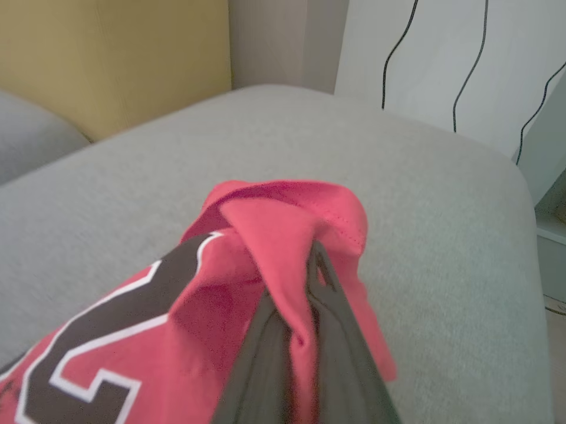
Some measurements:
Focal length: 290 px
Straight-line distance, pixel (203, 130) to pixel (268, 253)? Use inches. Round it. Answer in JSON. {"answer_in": 13}
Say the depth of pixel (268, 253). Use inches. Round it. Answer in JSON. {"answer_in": 4}
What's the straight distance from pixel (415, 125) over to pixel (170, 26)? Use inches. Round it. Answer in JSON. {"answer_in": 17}
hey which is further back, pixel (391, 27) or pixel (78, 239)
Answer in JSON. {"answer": "pixel (391, 27)"}
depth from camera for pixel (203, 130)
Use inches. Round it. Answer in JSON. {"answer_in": 15}
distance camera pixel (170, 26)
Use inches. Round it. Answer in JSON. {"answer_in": 19}
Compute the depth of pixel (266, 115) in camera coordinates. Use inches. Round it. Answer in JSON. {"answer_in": 17}
